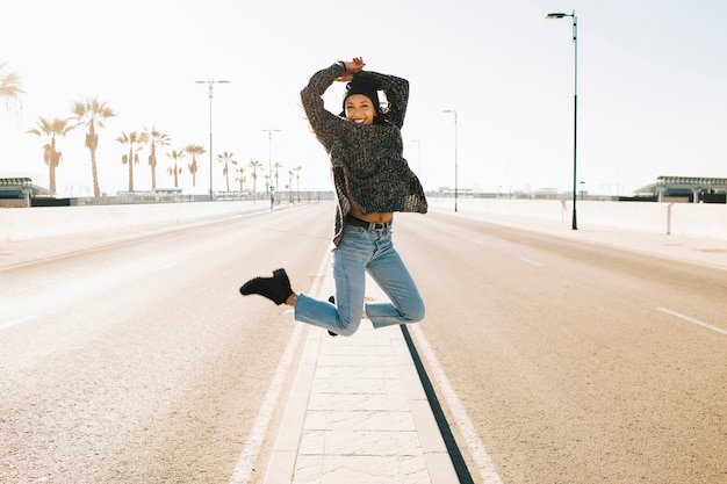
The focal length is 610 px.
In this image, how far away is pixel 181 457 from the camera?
379cm

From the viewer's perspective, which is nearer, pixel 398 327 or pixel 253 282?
pixel 253 282

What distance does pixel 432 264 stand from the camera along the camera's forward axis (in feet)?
48.8

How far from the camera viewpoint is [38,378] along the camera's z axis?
5426 mm

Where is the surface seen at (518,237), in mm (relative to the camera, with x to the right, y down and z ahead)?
(6098, -183, 24078)

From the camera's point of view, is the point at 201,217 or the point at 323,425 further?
the point at 201,217

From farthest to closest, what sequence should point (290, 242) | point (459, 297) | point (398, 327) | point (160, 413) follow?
point (290, 242) → point (459, 297) → point (398, 327) → point (160, 413)

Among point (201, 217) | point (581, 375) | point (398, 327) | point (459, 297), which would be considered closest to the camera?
point (581, 375)

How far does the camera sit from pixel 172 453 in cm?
386

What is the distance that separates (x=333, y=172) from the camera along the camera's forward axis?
3508 mm

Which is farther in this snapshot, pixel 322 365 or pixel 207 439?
pixel 322 365

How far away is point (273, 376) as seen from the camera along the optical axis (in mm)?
5598

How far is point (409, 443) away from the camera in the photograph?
377 cm

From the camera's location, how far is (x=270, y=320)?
329 inches

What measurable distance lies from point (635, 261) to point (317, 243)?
10357mm

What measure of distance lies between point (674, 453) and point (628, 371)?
6.33 feet

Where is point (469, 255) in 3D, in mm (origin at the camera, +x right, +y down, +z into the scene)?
(2924, 383, 16844)

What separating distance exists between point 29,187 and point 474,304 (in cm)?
6042

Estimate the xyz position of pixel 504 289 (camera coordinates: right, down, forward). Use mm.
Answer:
(2505, 845, 10867)

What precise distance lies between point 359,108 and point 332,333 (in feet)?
4.67

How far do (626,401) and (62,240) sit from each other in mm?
20210

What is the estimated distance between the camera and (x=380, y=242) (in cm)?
367

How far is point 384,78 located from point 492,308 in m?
5.91
